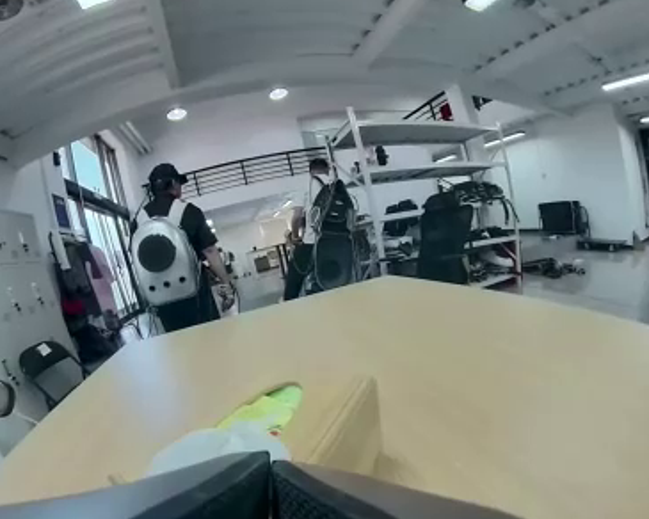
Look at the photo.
Operator: Is the box seen at column 347, row 415 nearer than 100 mm to the camera or not?
A) Yes
B) No
Robot: B
Operator: Is the surface at column 473, row 157 nearer than 1000 mm to the camera or not?
A) Yes
B) No
Robot: B
Operator: Is the surface at column 157, row 93 nearer than 4200 mm to the camera or not?
A) Yes
B) No
Robot: A
